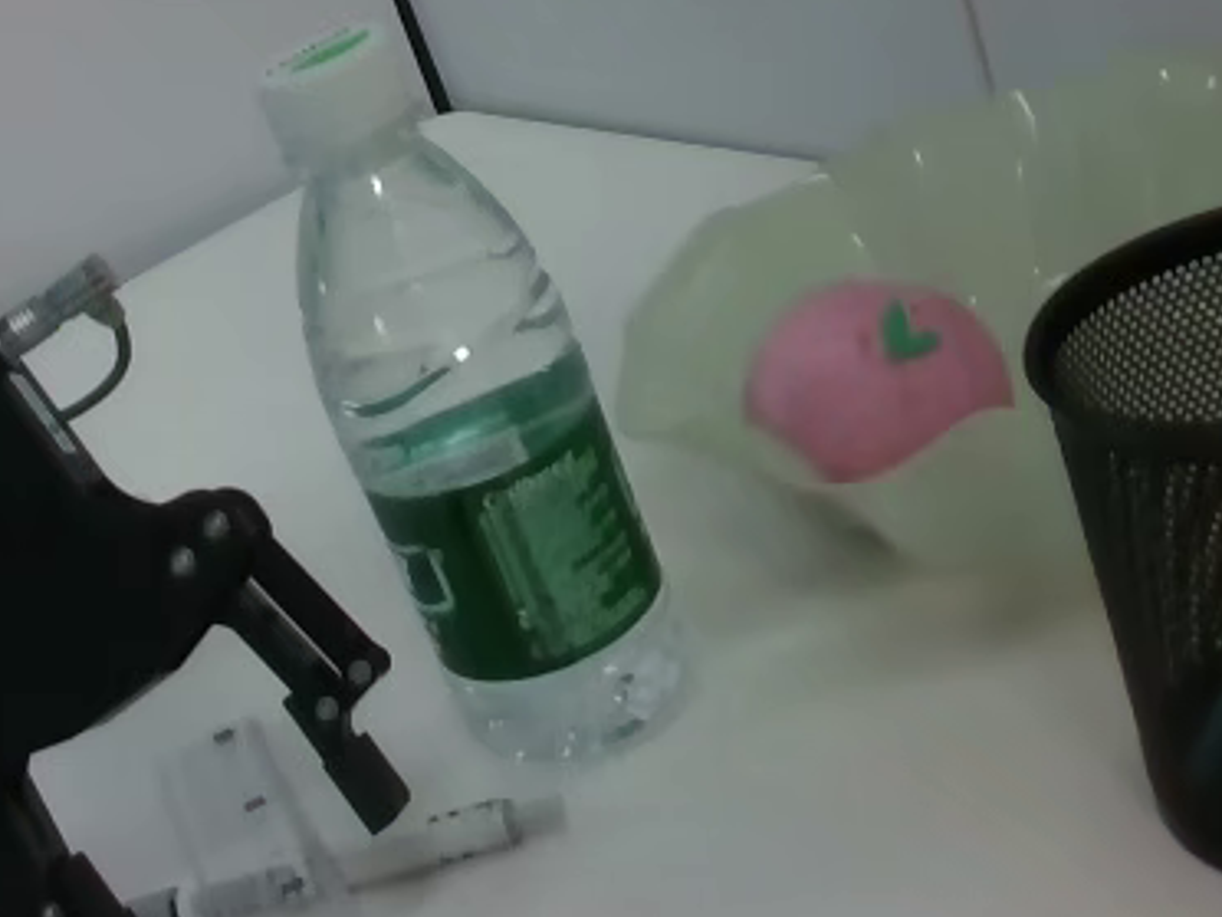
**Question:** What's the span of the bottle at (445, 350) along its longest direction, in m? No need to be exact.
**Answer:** About 0.18 m.

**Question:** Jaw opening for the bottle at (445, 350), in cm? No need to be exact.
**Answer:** 6 cm

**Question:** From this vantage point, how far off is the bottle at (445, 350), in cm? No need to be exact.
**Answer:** Maybe 43 cm.

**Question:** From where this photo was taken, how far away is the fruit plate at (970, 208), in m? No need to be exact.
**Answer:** I'd estimate 0.60 m.

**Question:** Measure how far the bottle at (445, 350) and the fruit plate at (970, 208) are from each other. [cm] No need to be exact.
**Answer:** 23 cm or so.

